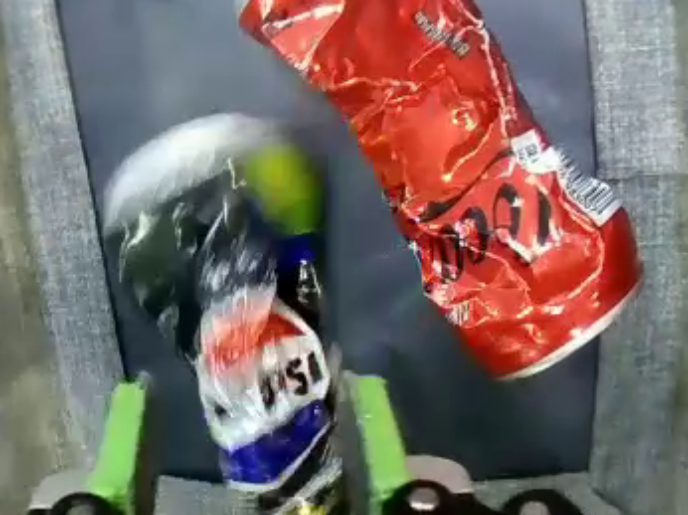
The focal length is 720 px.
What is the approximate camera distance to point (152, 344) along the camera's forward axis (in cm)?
23.7

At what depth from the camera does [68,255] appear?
0.757 feet

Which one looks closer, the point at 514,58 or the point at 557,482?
the point at 514,58

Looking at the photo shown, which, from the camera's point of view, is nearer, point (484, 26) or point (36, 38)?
point (484, 26)

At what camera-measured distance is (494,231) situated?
17.1cm

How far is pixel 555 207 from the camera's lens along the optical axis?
0.168 metres

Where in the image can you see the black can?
(231, 281)

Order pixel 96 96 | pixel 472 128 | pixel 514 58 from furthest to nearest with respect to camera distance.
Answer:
pixel 96 96, pixel 514 58, pixel 472 128

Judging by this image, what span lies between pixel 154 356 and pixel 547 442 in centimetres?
13.5

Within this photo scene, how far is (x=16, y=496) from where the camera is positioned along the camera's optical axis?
0.208 metres

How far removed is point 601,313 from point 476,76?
64 mm

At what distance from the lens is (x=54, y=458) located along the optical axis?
237mm

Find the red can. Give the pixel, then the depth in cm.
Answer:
[440,130], 16.9 cm

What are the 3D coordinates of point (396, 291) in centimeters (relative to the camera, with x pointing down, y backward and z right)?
(1.0, -22.0, 1.6)

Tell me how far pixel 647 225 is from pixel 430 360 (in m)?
0.078

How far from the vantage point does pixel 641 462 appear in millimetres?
215

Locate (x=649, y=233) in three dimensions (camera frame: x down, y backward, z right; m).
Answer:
(-0.006, -0.200, 0.090)

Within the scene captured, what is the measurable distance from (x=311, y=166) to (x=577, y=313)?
89 millimetres

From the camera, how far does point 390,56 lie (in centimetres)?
16.4
